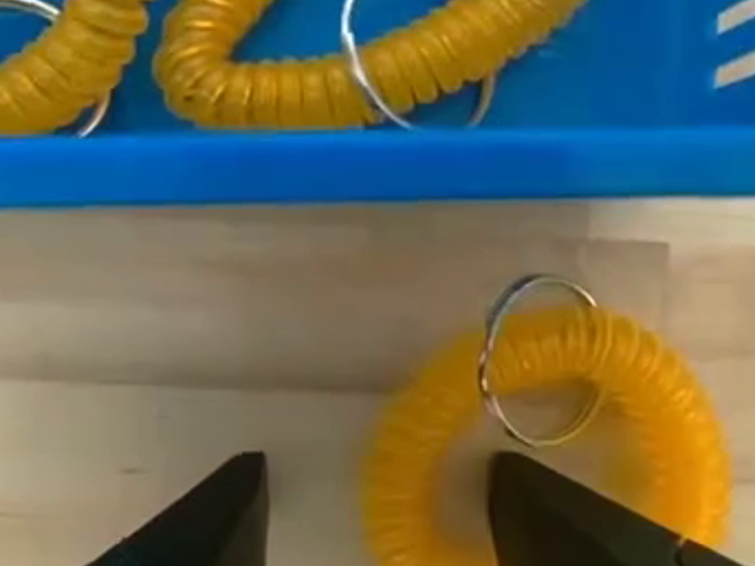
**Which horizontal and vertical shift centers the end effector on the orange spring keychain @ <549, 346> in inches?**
Right 0.9 in, up 0.9 in.

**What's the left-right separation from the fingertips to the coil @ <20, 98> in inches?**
Left 1.9 in.

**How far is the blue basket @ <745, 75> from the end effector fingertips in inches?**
Approximately 3.0 in.

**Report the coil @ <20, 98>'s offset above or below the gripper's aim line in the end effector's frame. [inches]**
Up 2.2 in.

